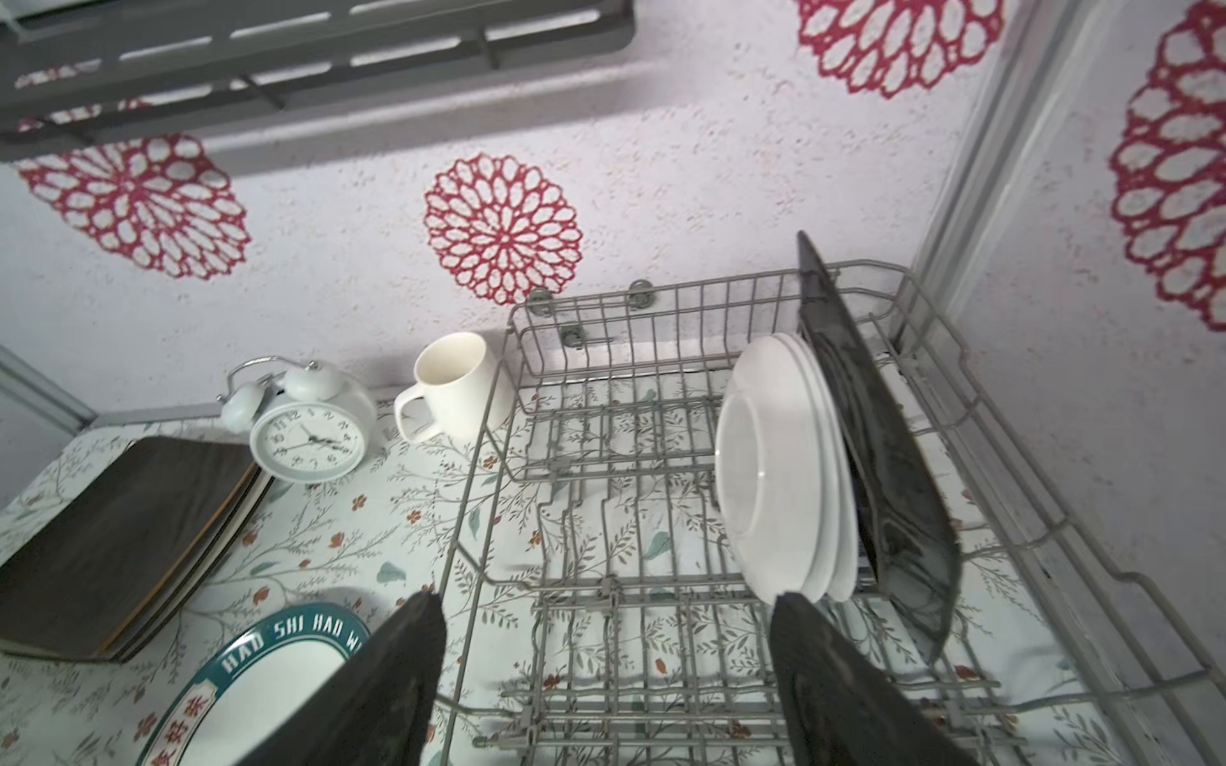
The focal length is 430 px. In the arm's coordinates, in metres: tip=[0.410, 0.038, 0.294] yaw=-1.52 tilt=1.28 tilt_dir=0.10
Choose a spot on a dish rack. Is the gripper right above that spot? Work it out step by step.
Dish rack: pixel (623, 581)
Going straight down, the gripper lands: below the picture
Offset right in the picture: about -0.035 m
Offset up in the picture: about 0.124 m
Picture right, in the arm's axes = (cos(yaw), sin(yaw)) = (cos(-1.52), sin(-1.52)) = (0.051, -0.999)
Picture up, in the arm's axes = (-sin(yaw), cos(yaw)) = (0.999, 0.051)
Move = offset right * picture right + offset up * picture up = -0.035 * (0.051, -0.999) + 0.124 * (0.999, 0.051) = (0.122, 0.041) m
New position = tip + move = (0.410, 0.038) + (0.122, 0.041) = (0.532, 0.079) m
Length of the move = sqrt(0.122^2 + 0.041^2) = 0.129 m
Lined up (within 0.02 m)? 0.129 >= 0.02, so no
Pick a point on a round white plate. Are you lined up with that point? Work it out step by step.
Round white plate: pixel (840, 588)
Going straight down, the gripper lands: below the picture
Offset right in the picture: about 0.111 m
Offset up in the picture: about 0.073 m
Picture right, in the arm's axes = (cos(yaw), sin(yaw)) = (cos(-1.52), sin(-1.52)) = (0.051, -0.999)
Picture up, in the arm's axes = (-sin(yaw), cos(yaw)) = (0.999, 0.051)
Move = offset right * picture right + offset up * picture up = 0.111 * (0.051, -0.999) + 0.073 * (0.999, 0.051) = (0.079, -0.107) m
New position = tip + move = (0.410, 0.038) + (0.079, -0.107) = (0.489, -0.069) m
Length of the move = sqrt(0.079^2 + (-0.107)^2) = 0.133 m
Lined up (within 0.02 m)? 0.133 >= 0.02, so no
